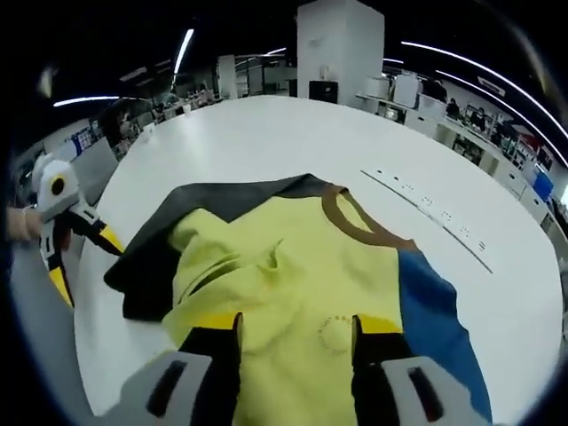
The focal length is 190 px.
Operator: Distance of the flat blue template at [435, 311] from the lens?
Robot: 0.13 m.
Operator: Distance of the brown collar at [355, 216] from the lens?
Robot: 0.22 m.
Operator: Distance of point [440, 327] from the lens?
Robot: 0.12 m.
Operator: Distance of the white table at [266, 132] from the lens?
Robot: 0.48 m.
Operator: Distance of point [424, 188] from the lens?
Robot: 0.29 m.
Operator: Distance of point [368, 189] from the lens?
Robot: 0.28 m.
